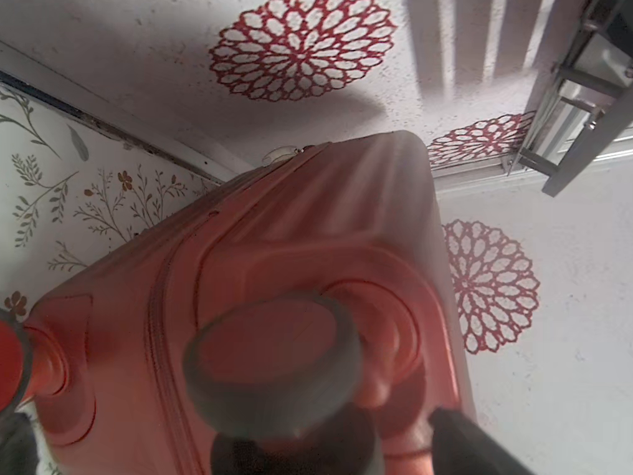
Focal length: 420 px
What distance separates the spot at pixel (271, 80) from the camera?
384 mm
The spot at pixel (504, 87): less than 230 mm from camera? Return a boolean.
False
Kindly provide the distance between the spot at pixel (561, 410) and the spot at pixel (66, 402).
716 mm
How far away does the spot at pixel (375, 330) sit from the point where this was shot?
163 mm
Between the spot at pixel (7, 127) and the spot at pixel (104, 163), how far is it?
86 mm
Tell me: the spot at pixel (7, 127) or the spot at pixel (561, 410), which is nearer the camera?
The spot at pixel (7, 127)
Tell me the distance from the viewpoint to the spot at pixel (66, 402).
212 mm
